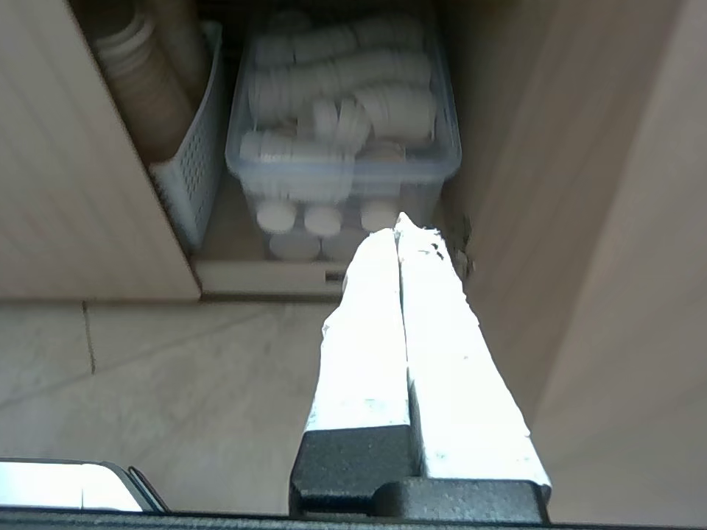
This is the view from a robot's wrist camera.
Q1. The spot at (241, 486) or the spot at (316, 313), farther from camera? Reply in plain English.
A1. Ranking the spot at (241, 486) and the spot at (316, 313) by depth, the farther comes out as the spot at (316, 313).

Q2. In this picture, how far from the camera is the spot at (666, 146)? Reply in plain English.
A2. From where the picture was taken, the spot at (666, 146) is about 285 millimetres away.

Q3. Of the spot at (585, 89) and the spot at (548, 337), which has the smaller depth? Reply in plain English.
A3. Of the spot at (585, 89) and the spot at (548, 337), the shallower in depth is the spot at (585, 89).

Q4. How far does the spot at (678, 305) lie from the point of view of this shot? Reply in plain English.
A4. The spot at (678, 305) lies at roughly 287 millimetres from the camera.

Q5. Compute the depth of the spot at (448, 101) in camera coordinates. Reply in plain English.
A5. The depth at the spot at (448, 101) is 674 millimetres.

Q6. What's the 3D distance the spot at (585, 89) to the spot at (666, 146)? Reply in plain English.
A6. The distance separating the spot at (585, 89) and the spot at (666, 146) is roughly 101 millimetres.

